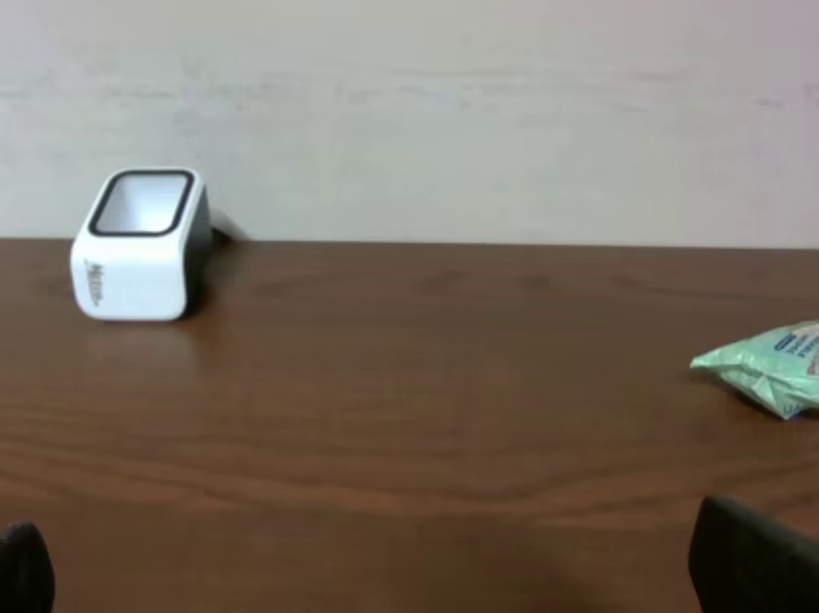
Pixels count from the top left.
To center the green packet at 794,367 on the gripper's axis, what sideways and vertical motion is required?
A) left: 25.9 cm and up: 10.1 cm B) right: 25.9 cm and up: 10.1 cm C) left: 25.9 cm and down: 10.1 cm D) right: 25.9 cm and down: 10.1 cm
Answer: D
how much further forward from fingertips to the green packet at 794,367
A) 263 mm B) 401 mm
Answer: A
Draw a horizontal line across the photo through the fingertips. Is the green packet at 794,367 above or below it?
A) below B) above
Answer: B
